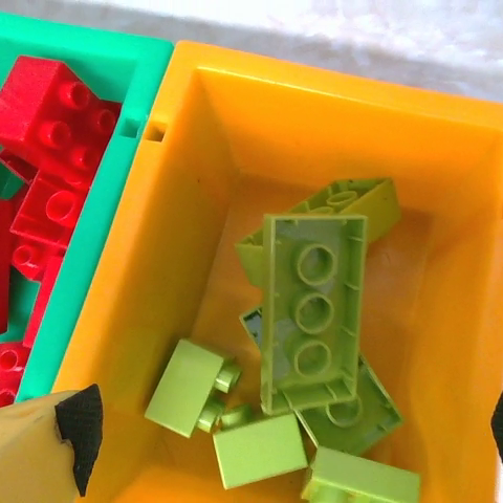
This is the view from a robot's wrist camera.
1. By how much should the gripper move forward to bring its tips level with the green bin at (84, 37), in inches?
3.7 in.
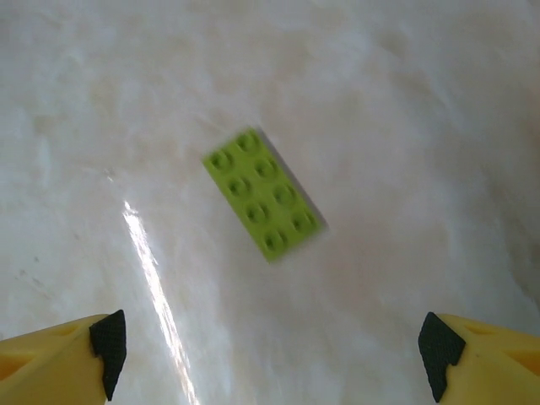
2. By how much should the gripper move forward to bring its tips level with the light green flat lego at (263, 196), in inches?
3.3 in.
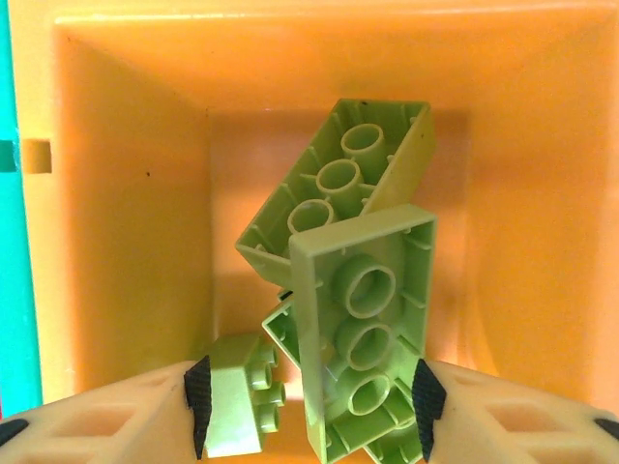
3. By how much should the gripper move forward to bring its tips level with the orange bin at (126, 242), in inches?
0.8 in.
